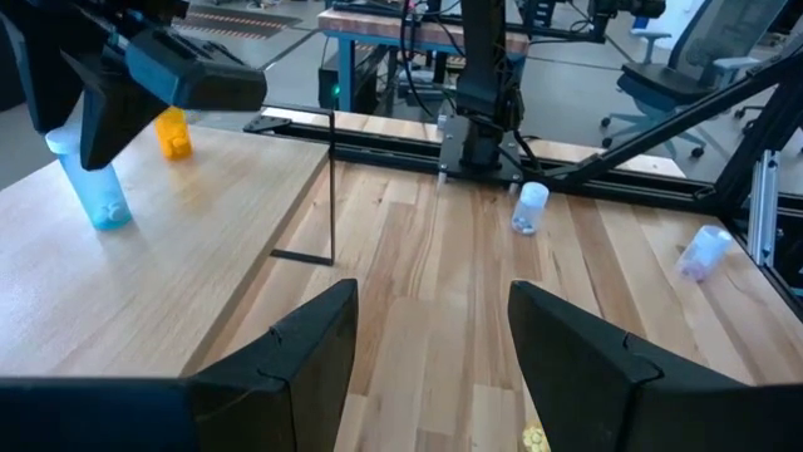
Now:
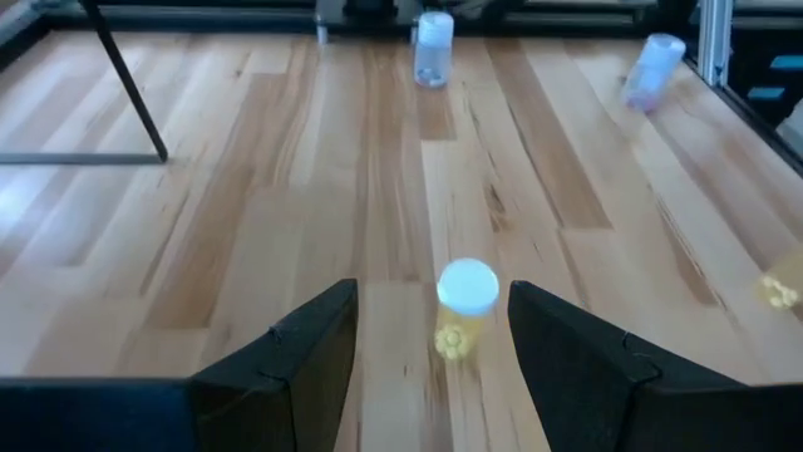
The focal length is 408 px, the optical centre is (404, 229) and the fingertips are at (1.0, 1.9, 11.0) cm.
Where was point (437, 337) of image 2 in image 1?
[524, 434]
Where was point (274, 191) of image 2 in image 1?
[408, 301]
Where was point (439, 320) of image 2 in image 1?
[527, 422]
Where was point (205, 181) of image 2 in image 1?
[360, 285]
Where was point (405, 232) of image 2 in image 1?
[503, 350]
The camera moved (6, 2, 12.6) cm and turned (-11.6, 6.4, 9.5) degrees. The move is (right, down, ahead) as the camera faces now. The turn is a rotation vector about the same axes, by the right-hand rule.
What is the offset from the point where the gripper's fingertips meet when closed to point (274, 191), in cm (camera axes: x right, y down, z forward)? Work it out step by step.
In image 1: (408, 301)
Lens distortion: small
Without the rotation = (408, 301) rotated by (11.6, -6.4, -9.5) degrees = (368, 220)
Disparity in x = 368 - 274 = 94 px
Pixels from centre = 368 - 404 = -36 px
Depth = (focal length · move right - pixels from centre · move ahead) / disparity = (408 · 6 - (-36) · 12.6) / 94 = (2448 - (-453.6)) / 94 = 2901.6 / 94 = 30.9 cm
Right of the camera = (x - centre x) · depth / focal length = (274 - 404) · 30.9 / 408 = -9.8 cm
Down from the camera = (y - centre y) · depth / focal length = (191 - 229) · 30.9 / 408 = -2.9 cm
From the fingertips = (right, down, depth) - fingertips = (-9.8, -2.9, 30.9) - (1.0, 1.9, 11.0) = (-10.8, -4.8, 19.9) cm
Would closing now pinch that exact spot? no
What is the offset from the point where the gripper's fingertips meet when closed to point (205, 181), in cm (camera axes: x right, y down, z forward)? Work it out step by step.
In image 1: (360, 285)
Lens distortion: small
Without the rotation = (360, 285) rotated by (11.6, -6.4, -9.5) degrees = (317, 213)
Disparity in x = 317 - 205 = 112 px
Pixels from centre = 317 - 404 = -87 px
Depth = (focal length · move right - pixels from centre · move ahead) / disparity = (408 · 6 - (-87) · 12.6) / 112 = (2448 - (-1096.2)) / 112 = 3544.2 / 112 = 31.6 cm
Right of the camera = (x - centre x) · depth / focal length = (205 - 404) · 31.6 / 408 = -15.4 cm
Down from the camera = (y - centre y) · depth / focal length = (181 - 229) · 31.6 / 408 = -3.7 cm
From the fingertips = (right, down, depth) - fingertips = (-15.4, -3.7, 31.6) - (1.0, 1.9, 11.0) = (-16.4, -5.6, 20.6) cm
Would closing now pinch that exact spot? no
